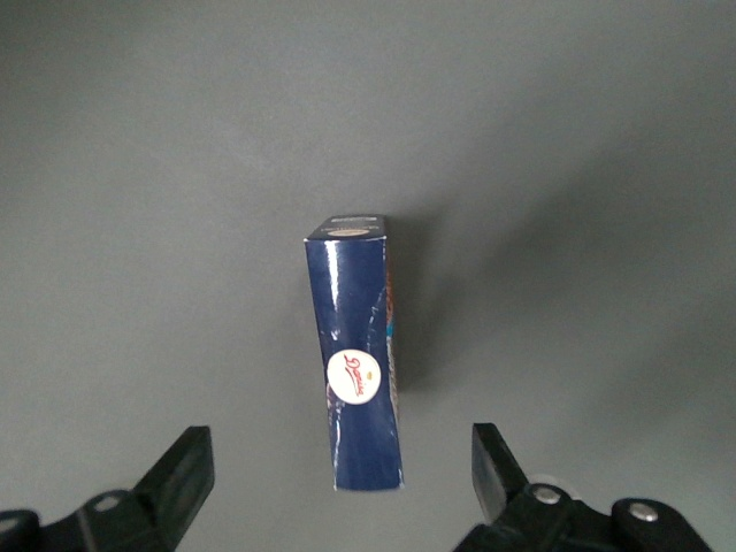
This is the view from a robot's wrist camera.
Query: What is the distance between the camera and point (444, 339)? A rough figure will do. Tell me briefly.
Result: Depth: 321 mm.
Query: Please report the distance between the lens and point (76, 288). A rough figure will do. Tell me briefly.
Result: 331 mm, roughly.
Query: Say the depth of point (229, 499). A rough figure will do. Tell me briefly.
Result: It's roughly 356 mm from the lens.
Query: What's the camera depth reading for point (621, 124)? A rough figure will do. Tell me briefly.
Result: It's 282 mm away.
